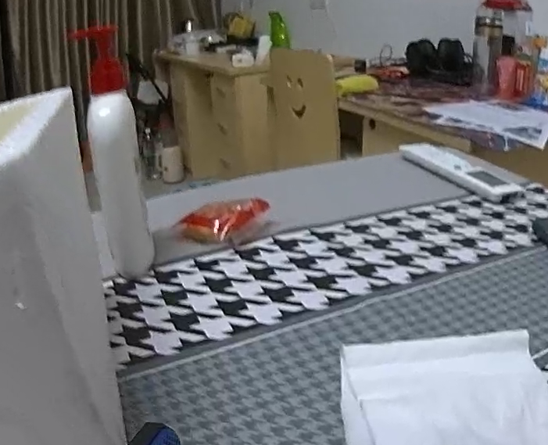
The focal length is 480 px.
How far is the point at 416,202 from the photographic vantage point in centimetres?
49.3

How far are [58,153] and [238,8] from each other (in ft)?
11.11

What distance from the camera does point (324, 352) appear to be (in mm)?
287

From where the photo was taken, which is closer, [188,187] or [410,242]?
[410,242]

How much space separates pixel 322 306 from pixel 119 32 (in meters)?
3.67

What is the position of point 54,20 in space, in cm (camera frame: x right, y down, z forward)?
(-171.0, -152.5, 313.9)

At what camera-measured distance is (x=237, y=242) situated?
0.42m

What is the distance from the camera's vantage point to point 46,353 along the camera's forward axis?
0.553ft

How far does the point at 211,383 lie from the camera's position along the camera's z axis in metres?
0.27

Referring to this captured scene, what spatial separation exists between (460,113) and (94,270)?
828mm

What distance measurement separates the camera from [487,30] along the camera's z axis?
110.1 centimetres

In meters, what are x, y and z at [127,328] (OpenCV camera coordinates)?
(-0.106, 0.071, 0.326)

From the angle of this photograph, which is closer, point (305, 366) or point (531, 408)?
point (531, 408)

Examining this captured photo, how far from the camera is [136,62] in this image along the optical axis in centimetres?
304.0

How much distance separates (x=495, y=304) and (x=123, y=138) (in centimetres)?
30.0

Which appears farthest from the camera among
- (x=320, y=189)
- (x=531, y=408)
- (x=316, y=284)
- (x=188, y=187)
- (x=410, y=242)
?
(x=188, y=187)

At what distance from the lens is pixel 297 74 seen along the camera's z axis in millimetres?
1216
